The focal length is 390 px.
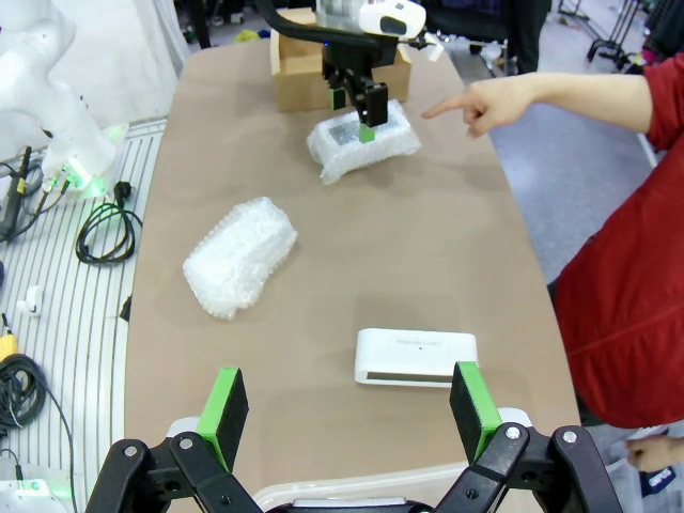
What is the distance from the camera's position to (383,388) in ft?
1.491

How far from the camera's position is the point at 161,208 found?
1.906 feet

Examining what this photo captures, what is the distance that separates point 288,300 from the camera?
0.508 m

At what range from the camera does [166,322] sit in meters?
0.494

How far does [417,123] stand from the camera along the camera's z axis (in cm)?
66.2

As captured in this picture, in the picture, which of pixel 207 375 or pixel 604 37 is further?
pixel 604 37

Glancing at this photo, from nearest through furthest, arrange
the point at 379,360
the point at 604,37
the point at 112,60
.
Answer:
the point at 379,360
the point at 112,60
the point at 604,37

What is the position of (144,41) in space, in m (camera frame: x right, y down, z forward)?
(-0.917, -1.038, 1.435)

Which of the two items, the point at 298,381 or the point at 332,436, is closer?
the point at 332,436

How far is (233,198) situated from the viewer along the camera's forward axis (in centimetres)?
58.6

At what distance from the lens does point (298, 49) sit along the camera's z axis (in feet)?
2.418

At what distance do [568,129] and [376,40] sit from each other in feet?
7.220

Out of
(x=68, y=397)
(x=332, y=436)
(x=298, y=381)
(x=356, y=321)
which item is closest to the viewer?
(x=332, y=436)

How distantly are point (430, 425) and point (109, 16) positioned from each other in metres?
1.912

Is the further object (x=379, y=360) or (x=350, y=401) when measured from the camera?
(x=350, y=401)

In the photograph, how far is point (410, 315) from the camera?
498 millimetres

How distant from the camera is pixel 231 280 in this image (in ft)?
1.441

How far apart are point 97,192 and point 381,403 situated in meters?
0.750

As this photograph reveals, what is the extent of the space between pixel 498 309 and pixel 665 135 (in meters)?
0.370

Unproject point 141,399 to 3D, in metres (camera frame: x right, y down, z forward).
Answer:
(-0.263, 0.176, 0.444)

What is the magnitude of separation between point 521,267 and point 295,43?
0.619m

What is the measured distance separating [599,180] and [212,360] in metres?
2.220

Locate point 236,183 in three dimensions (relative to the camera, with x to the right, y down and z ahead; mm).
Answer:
(-170, -131, 601)
